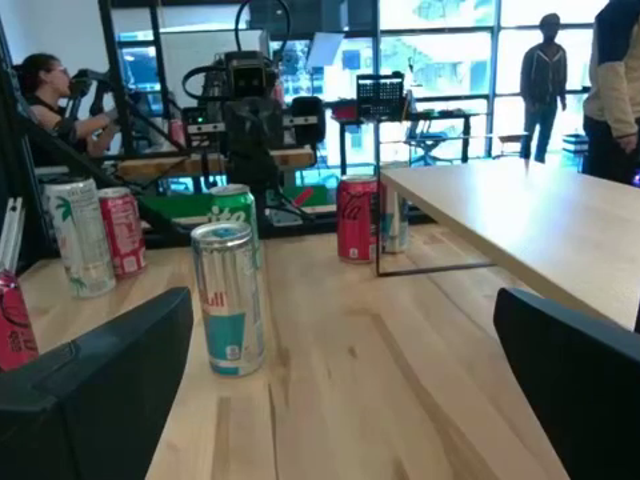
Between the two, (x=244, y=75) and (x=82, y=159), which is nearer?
(x=244, y=75)

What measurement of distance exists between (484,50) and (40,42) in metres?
3.90

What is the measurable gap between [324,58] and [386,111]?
76.9cm

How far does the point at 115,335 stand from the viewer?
0.08 metres

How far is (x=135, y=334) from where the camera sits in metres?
0.08

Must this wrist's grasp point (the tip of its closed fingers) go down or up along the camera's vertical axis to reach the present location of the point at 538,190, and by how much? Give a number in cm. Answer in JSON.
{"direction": "up", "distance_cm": 6.5}

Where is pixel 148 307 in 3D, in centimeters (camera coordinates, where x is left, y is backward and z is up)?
(3.6, -9.2, -1.4)

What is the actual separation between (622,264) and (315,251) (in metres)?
0.49

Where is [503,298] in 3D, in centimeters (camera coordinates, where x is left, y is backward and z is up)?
(-4.5, -10.6, -1.4)

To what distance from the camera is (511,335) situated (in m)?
0.10

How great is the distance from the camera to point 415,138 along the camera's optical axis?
4201 millimetres

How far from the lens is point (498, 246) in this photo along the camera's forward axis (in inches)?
11.00

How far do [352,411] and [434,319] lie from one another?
17.3 cm

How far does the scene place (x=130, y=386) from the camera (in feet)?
0.25

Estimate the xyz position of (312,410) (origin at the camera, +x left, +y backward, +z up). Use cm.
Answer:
(0.6, -35.5, -13.9)

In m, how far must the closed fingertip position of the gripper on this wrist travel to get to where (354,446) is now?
0.25

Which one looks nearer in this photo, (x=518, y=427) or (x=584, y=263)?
(x=584, y=263)

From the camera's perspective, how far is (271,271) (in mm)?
631

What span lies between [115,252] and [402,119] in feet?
12.11

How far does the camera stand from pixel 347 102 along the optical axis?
4136 mm

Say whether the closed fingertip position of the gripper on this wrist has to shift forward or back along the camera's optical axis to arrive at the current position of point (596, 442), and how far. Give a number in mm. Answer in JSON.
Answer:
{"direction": "back", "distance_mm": 33}

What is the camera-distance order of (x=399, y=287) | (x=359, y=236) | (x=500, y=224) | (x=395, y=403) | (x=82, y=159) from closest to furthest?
(x=500, y=224) → (x=395, y=403) → (x=399, y=287) → (x=359, y=236) → (x=82, y=159)

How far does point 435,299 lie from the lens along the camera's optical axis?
52.7 centimetres

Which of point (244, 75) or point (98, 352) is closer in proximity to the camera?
point (98, 352)

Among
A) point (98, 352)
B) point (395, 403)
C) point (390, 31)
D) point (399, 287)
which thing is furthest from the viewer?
point (390, 31)

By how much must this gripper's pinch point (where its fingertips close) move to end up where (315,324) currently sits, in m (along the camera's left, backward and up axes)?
(0.015, -0.372, -0.075)

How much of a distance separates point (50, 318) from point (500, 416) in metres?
0.50
